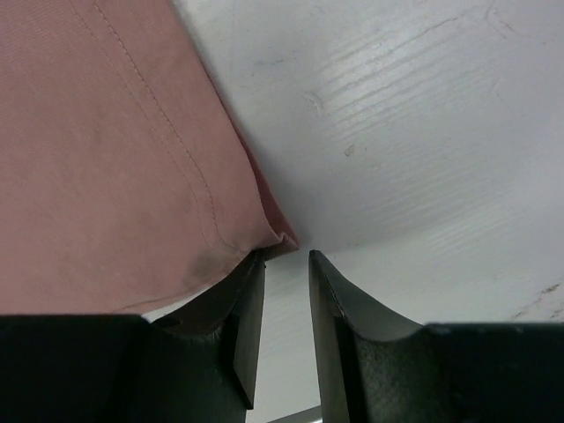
[request] Please tell me the depth of the surface at (84, 278) as seen from the camera. (in metres) No need to be exact.
[reply] 0.16m.
[request] How far away from the viewer does the surface at (222, 354) sit in metres? No need to be exact.
[reply] 0.06m.
[request] What is the depth value of the surface at (368, 225) in metres? No need to be exact.
[reply] 0.15m.
[request] Which of the two, the surface at (97, 388) or the surface at (95, 100), is further from the camera?
[reply] The surface at (95, 100).
[request] How far away does the surface at (231, 292) sit from the point where this was shot in metres? No need to be exact.
[reply] 0.10m.
[request] The surface at (21, 111) — depth in metres? No need to be exact.
[reply] 0.12m.
